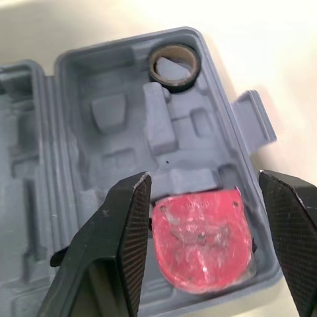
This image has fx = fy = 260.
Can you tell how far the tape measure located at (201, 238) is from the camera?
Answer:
Estimated at 6.0 inches.
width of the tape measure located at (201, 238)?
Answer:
My estimate is 2.3 inches.
